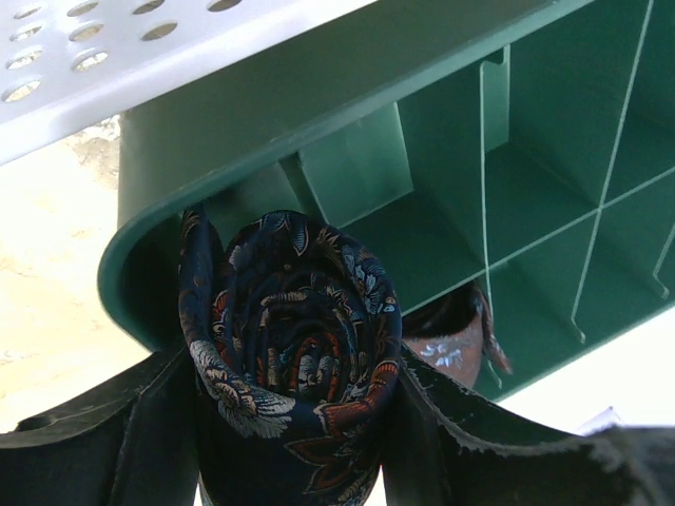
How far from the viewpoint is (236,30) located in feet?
0.275

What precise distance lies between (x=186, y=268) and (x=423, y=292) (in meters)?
0.121

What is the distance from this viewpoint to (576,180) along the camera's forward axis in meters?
0.207

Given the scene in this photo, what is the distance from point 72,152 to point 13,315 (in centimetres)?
9.1

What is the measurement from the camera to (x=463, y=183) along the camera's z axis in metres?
0.195

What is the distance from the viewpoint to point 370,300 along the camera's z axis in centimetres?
12.4

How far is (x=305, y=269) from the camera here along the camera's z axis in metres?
0.137

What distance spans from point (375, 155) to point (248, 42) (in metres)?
0.141

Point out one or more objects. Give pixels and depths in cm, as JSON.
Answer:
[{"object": "green plastic compartment tray", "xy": [538, 137], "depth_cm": 21.5}, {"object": "white perforated basket", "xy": [21, 63], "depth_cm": 9.6}]

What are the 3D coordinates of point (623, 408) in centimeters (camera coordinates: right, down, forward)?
(48.2, 26.3, 78.4)

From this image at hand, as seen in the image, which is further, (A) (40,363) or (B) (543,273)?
(B) (543,273)

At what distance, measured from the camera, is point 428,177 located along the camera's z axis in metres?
0.219

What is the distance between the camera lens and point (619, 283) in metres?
0.286

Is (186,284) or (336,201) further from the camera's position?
(336,201)

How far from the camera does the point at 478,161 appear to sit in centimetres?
17.7

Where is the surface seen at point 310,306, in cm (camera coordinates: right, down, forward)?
(-0.8, 1.6, 13.3)

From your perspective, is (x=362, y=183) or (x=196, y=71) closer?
(x=196, y=71)

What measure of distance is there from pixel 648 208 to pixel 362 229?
0.165m
